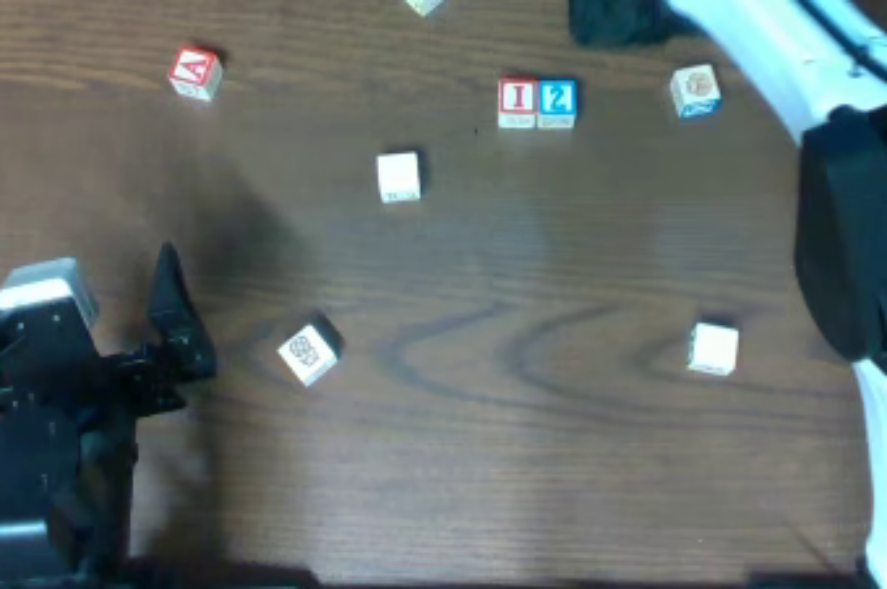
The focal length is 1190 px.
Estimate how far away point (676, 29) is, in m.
0.846
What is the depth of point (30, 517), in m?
0.565
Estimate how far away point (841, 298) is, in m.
0.554
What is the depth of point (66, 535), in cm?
59.2
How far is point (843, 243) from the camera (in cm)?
52.8
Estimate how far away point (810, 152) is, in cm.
52.8
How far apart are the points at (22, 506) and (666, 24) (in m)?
0.517
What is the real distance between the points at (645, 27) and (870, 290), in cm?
34.0
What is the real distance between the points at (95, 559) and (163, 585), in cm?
8.7
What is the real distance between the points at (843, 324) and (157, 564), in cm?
42.2
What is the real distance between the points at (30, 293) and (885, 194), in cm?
53.6
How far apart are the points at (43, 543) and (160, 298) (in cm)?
17.9
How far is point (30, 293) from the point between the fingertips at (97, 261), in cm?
4.7
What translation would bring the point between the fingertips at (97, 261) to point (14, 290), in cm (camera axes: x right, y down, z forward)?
-4.4, 1.6, -2.5
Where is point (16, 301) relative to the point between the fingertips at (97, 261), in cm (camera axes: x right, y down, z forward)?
-4.3, 2.3, -2.3
